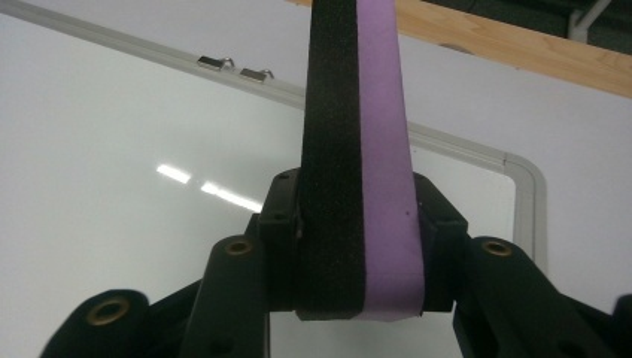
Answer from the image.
Between the surface at (26, 291) and the surface at (444, 46), what's the distance? In millimeters, please. Answer in JSON.
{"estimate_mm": 325}
Which is farther from the spot the photo was taken from, the surface at (605, 272) or the surface at (605, 57)? Answer in JSON.
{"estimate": "surface at (605, 57)"}
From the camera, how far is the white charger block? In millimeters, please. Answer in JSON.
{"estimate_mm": null}
Which is the far one, the surface at (528, 167) or the flat purple-and-black foam eraser block? Answer in JSON.
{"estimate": "surface at (528, 167)"}
